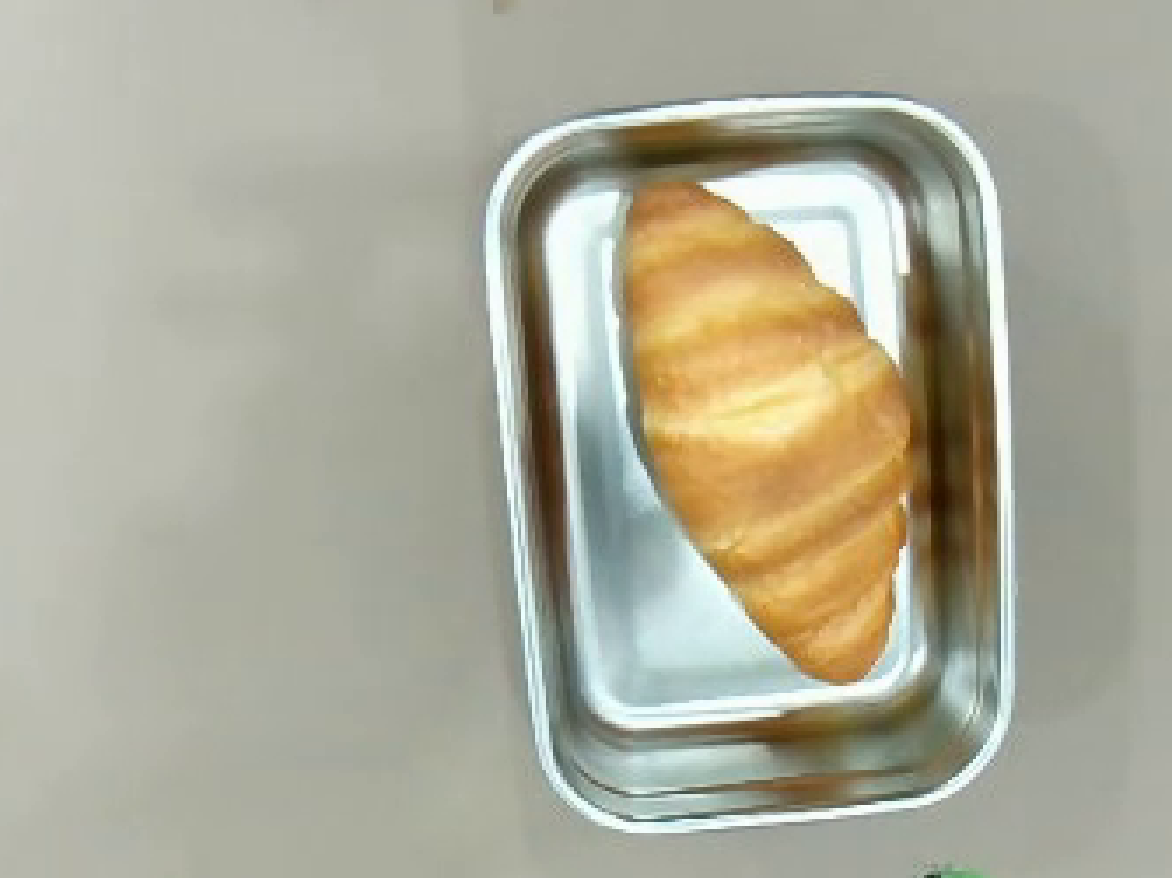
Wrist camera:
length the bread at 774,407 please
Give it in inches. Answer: Approximately 4.8 inches.
